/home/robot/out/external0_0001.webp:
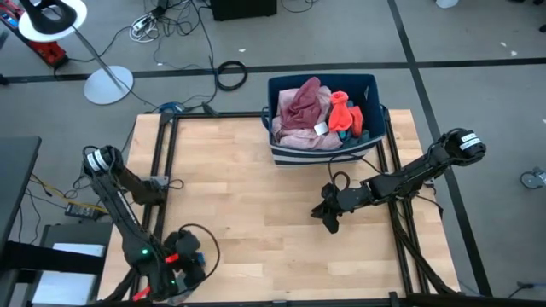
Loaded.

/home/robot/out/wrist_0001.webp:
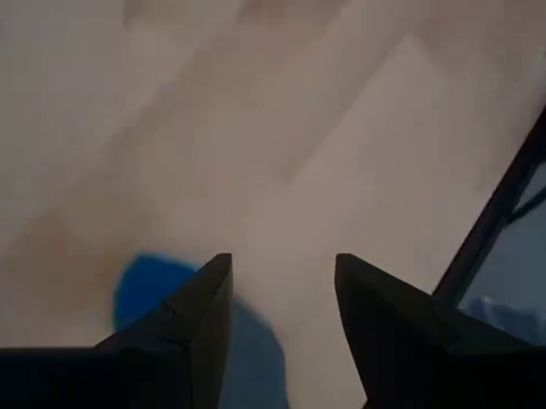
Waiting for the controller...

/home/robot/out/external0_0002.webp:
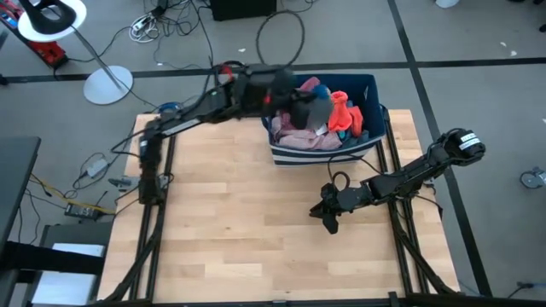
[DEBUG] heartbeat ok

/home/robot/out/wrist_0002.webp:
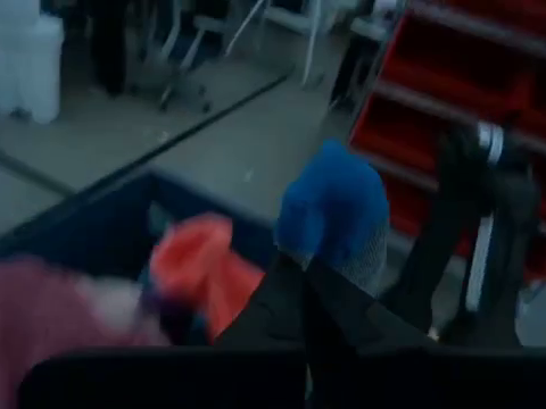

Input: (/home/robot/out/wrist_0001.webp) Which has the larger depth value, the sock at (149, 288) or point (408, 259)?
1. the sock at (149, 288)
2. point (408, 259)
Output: 2
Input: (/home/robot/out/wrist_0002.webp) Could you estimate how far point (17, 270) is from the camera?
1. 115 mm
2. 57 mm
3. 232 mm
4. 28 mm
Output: 3
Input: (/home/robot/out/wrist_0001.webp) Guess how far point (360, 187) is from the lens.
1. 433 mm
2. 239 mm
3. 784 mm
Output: 2
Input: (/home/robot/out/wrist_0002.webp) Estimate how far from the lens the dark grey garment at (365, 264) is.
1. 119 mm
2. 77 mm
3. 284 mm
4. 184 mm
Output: 1
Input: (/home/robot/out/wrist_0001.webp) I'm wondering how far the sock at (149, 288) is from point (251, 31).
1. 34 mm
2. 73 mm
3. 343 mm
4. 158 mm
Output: 4
